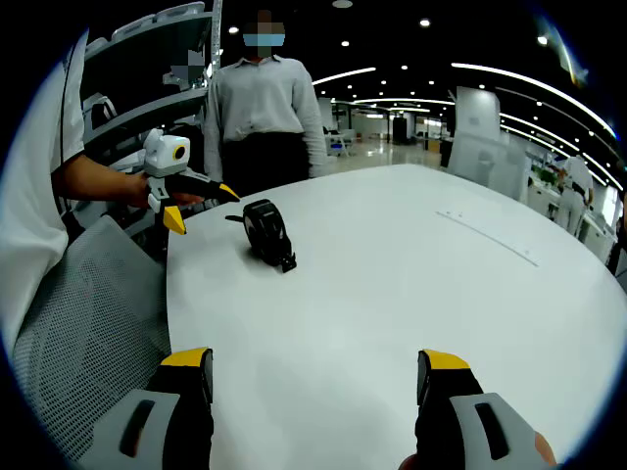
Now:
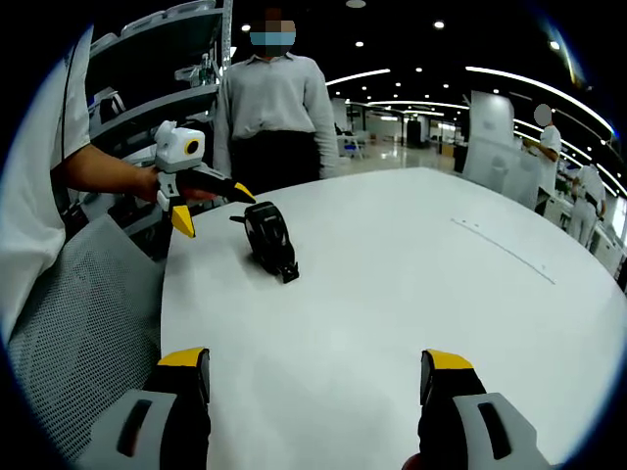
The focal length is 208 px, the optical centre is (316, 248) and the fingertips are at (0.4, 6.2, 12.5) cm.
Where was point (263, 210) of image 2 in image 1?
[261, 206]
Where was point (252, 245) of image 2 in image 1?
[250, 240]
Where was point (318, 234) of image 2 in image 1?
[312, 229]
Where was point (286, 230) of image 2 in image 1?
[283, 224]
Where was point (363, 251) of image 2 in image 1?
[355, 242]
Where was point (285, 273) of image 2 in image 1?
[284, 263]
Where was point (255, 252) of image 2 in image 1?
[254, 246]
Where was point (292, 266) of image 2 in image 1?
[290, 256]
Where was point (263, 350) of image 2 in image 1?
[263, 346]
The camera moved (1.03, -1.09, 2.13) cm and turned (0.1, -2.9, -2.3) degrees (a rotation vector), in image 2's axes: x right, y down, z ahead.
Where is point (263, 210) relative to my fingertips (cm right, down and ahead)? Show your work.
In image 1: (261, 206)
Lens distortion: small
Without the rotation = (261, 206) rotated by (-0.1, 2.9, 2.3) degrees = (274, 205)
Parallax in x = 274 − 263 = 11 px
Pixels from centre = 274 − 316 = -42 px
Depth = (focal length × move right − pixels from centre × move ahead) / parallax = (208 × 1.03 − (-42) × 2.13) / 11 = (214.24 − (-89.46)) / 11 = 303.7 / 11 = 27.6 cm
Right of the camera ≈ -7.3 cm
Down from the camera ≈ -5.2 cm
Offset = (right, down, depth) − fingertips = (-7.3, -5.2, 27.6) − (0.4, 6.2, 12.5) = (-7.7, -11.4, 15.1) cm
Would closing now pinch that exact spot? no
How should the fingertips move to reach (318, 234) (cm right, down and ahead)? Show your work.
In image 1: (312, 229)
Lens distortion: small
Without the rotation = (312, 229) rotated by (-0.1, 2.9, 2.3) degrees = (323, 229)
Parallax in x = 323 − 318 = 5 px, too small to triangulate
Depth by eye ≈ 37.7 cm
Right of the camera = (x − centre x) × depth / focal length = (318 − 316) × 37.7 / 208 = 0.4 cm
Down from the camera = (y − centre y) × depth / focal length = (234 − 248) × 37.7 / 208 = -2.5 cm
Offset = (right, down, depth) − fingertips = (0.4, -2.5, 37.7) − (0.4, 6.2, 12.5) = (0.0, -8.7, 25.2) cm
Would closing now pinch that exact spot? no
